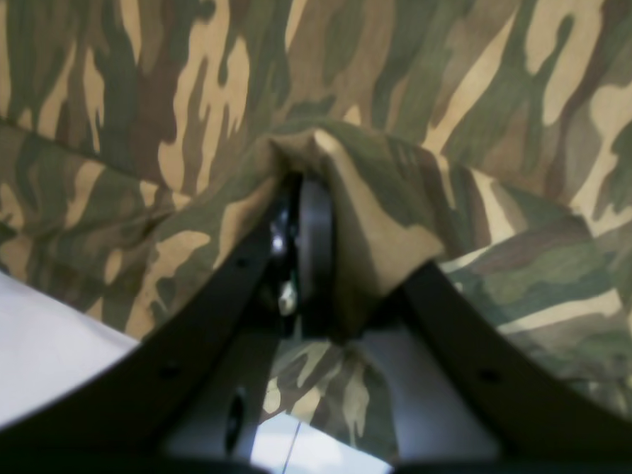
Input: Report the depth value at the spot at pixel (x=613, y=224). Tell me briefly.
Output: Approximately 0.149 m.
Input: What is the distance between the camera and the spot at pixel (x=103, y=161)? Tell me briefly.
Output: Approximately 0.198 m.
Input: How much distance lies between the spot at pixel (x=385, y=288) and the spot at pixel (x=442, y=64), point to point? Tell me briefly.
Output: About 0.111 m apart.
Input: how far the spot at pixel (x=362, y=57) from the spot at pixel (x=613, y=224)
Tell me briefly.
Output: Approximately 0.121 m.
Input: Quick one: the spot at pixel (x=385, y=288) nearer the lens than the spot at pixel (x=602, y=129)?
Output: yes
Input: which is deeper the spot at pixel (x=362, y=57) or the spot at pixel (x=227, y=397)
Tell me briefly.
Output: That would be the spot at pixel (x=362, y=57).
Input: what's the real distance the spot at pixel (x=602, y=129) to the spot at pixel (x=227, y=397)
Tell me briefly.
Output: The distance is about 0.162 m.
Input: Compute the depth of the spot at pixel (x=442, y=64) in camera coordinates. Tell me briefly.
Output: Estimated at 0.152 m.
